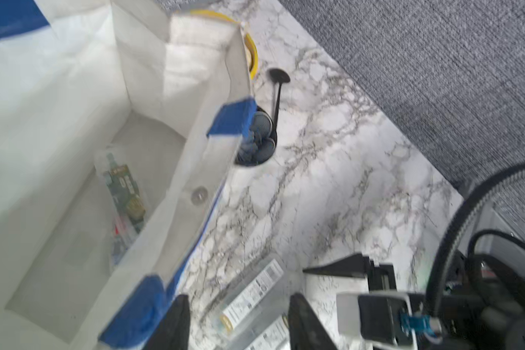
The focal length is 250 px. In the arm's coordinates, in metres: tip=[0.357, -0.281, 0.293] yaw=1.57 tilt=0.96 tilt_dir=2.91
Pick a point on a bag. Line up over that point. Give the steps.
Bag: at (46, 70)
Where the gripper would land: (168, 298)
Gap right in the image ≈ -0.143 m
Gap up in the image ≈ 0.176 m
Image right, in the arm's axes = (cos(yaw), sin(yaw)) = (cos(1.57), sin(1.57)) = (0.001, 1.000)
Image up, in the arm's axes = (-sin(yaw), cos(yaw)) = (-1.000, 0.001)
Move = gap right × image right + gap up × image up = -0.143 × (0.001, 1.000) + 0.176 × (-1.000, 0.001) = (-0.176, -0.143) m
Target = tip + move = (0.357, -0.281) + (-0.176, -0.143) = (0.181, -0.424) m
Distance to move = √((-0.176)² + (-0.143)²) = 0.227 m
Lined up before the move (within 0.02 m)? 0.227 ≥ 0.02, so no
